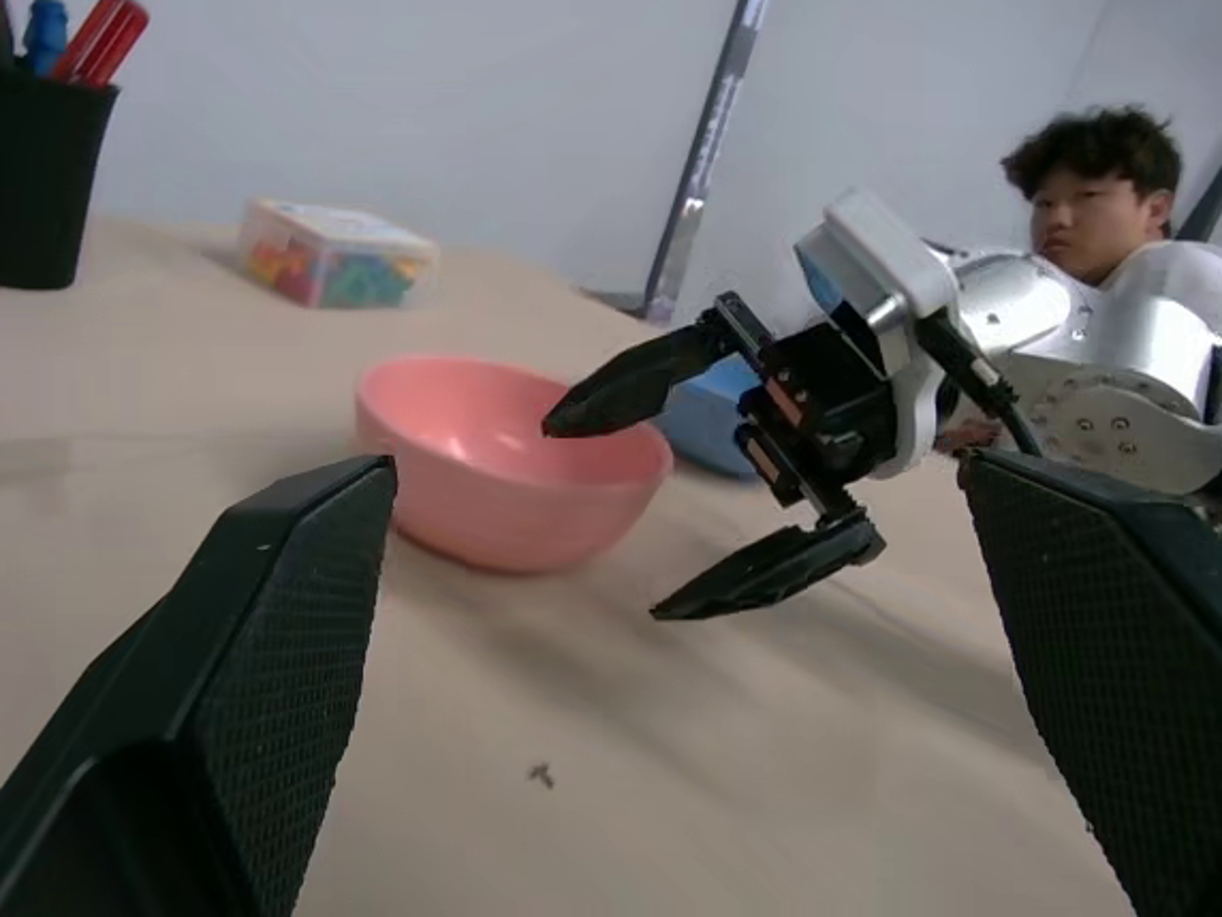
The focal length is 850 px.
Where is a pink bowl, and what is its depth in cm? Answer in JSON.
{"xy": [505, 499], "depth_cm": 28.9}
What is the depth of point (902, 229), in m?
0.262
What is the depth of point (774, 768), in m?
0.268
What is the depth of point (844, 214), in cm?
26.3
